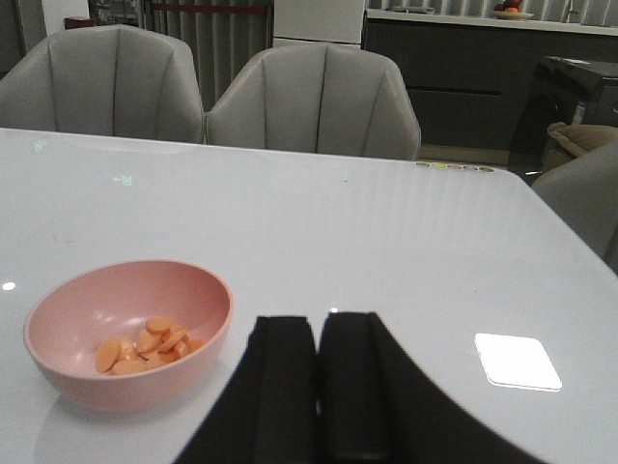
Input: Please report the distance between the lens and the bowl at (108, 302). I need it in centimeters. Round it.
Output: 38 cm
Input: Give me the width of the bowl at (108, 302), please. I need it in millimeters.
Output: 132 mm
